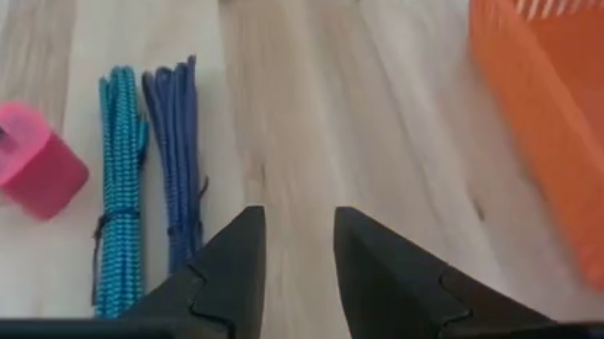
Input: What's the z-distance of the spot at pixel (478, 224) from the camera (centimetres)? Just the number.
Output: 19.5
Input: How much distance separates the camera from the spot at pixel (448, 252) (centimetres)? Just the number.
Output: 19.0
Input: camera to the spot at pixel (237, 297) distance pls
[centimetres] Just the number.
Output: 6.5
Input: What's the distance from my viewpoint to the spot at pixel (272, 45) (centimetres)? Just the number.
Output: 24.6
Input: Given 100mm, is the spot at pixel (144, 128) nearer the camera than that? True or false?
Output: false
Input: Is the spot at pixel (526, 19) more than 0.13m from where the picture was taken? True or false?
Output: true
